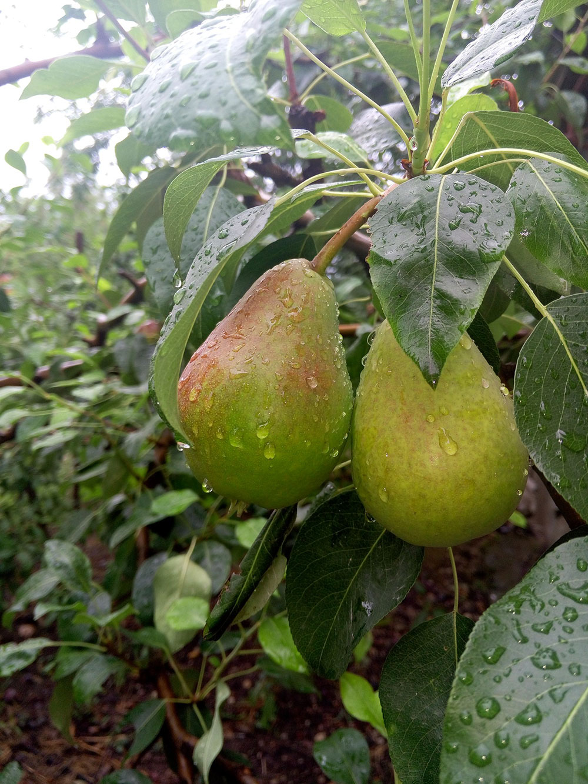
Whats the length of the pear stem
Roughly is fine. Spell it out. Forty-four millimetres
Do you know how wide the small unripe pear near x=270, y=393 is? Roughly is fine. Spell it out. Fifty-six millimetres
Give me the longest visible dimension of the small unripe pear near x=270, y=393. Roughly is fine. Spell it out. Eighty-two millimetres
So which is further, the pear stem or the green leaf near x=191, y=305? The pear stem
